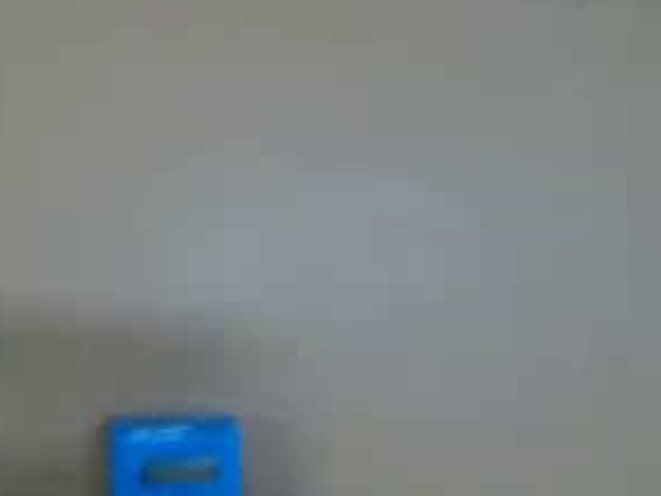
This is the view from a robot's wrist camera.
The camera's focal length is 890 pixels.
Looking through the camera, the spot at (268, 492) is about 38 cm away.
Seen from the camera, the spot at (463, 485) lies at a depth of 40 cm.
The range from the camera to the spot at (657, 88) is 42 cm.
